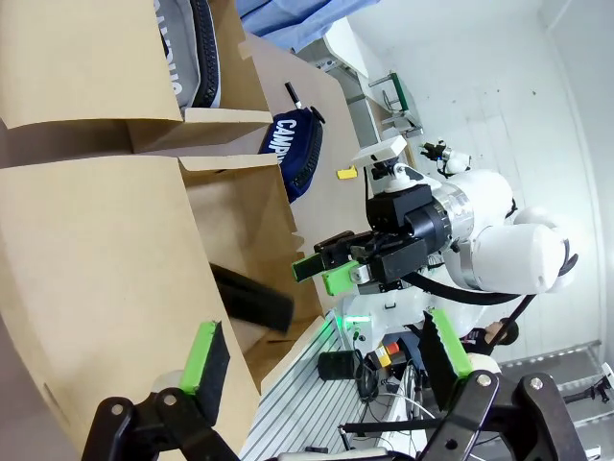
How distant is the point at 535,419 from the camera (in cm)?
7.5

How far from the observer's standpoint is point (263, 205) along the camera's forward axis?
484 millimetres

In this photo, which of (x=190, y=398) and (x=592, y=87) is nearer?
(x=190, y=398)

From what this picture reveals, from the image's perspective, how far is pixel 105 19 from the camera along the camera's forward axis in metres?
0.22

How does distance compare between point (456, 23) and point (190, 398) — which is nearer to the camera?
point (190, 398)

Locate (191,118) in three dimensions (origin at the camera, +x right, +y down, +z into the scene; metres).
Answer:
(-0.114, -0.115, 0.317)

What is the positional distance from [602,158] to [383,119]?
2.19m

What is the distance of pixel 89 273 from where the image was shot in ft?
0.57

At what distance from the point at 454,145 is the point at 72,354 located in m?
3.25

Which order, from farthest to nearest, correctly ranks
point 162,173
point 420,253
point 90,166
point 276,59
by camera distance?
point 276,59
point 420,253
point 162,173
point 90,166

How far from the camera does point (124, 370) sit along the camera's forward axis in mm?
174

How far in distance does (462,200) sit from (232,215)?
1.026 ft

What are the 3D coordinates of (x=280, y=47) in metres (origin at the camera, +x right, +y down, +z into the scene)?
(-0.068, -0.487, 0.813)

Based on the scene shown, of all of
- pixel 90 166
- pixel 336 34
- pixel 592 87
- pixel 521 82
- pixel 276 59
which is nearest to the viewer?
pixel 90 166

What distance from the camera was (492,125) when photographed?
2.73 meters

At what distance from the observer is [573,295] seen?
2679mm

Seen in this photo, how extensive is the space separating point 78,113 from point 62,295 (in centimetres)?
12.8

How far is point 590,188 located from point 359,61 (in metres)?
2.56

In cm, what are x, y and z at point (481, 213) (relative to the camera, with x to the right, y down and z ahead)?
(23.5, -3.0, 42.9)

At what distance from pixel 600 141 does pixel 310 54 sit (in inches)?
106.12

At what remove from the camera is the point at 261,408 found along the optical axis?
0.65 m

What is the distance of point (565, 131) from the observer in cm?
246.3
